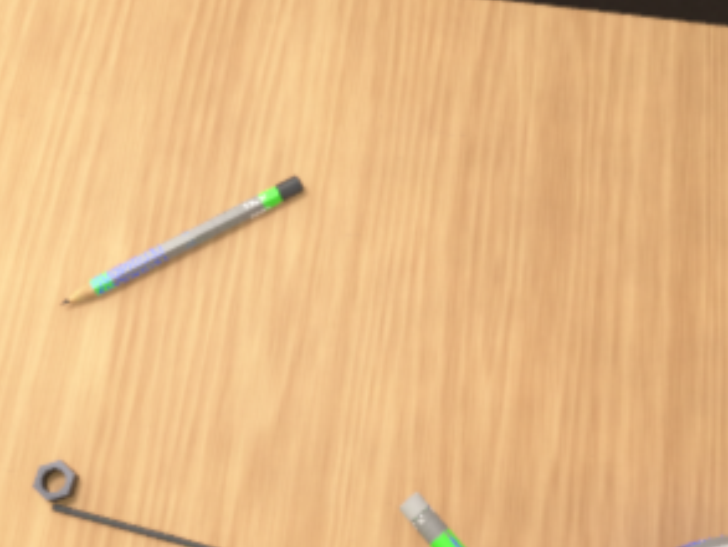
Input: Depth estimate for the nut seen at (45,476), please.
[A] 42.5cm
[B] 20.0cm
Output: A
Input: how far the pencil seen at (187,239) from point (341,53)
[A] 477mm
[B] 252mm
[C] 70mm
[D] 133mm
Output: D
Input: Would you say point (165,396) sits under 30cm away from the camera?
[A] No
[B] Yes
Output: A
